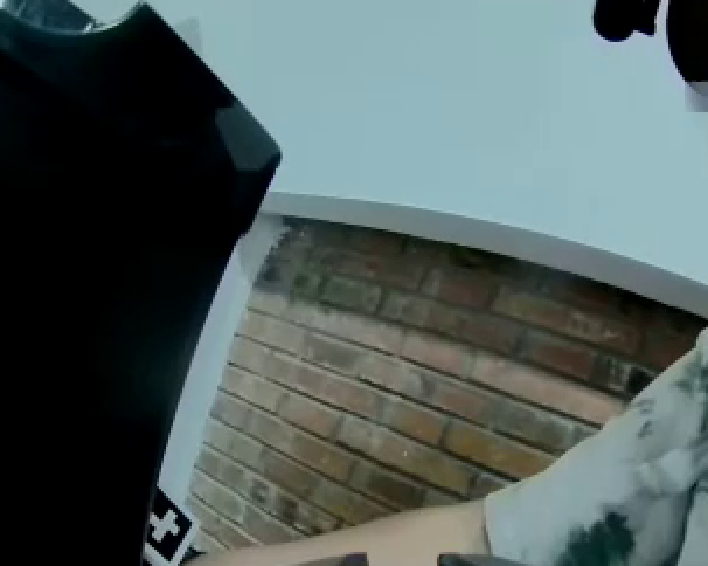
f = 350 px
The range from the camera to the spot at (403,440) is 51.6 cm.
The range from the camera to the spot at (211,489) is 62.4 cm.
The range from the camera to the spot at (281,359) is 66.5 cm.
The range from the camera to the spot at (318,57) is 70.9 cm.
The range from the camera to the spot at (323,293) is 68.4 cm.
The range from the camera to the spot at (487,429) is 47.3 cm.
